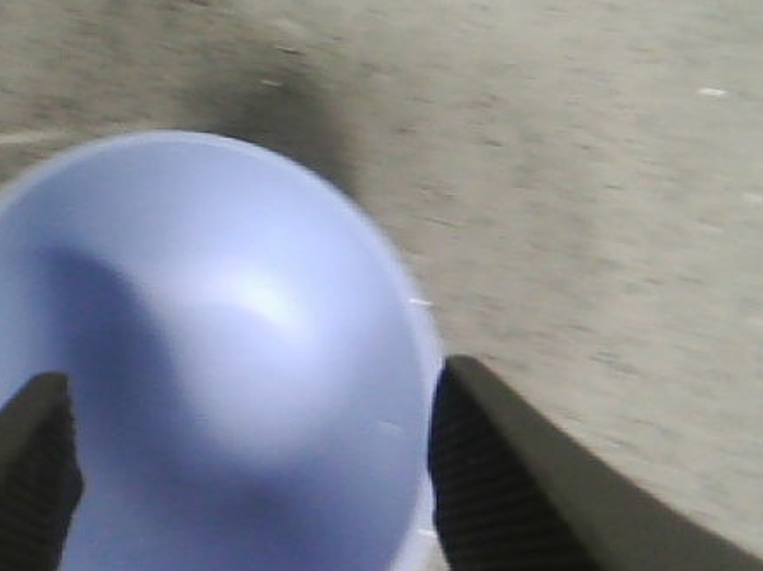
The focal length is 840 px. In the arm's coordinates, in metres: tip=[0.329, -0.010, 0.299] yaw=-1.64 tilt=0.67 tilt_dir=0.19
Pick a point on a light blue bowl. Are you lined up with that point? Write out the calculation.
Light blue bowl: pixel (233, 320)
Where the gripper would land, going straight down: (356, 432)
Offset right in the image ≈ -0.042 m
Offset up in the image ≈ 0.038 m
Image right, in the arm's axes = (cos(yaw), sin(yaw)) = (cos(-1.64), sin(-1.64)) = (-0.069, -0.998)
Image up, in the arm's axes = (-sin(yaw), cos(yaw)) = (0.998, -0.069)
Move = offset right × image right + offset up × image up = -0.042 × (-0.069, -0.998) + 0.038 × (0.998, -0.069) = (0.041, 0.039) m
Goal = tip + move = (0.329, -0.010) + (0.041, 0.039) = (0.370, 0.029) m
Length of the move = √(0.041² + 0.039²) = 0.057 m
Lined up (within 0.02 m)? 0.057 ≥ 0.02, so no
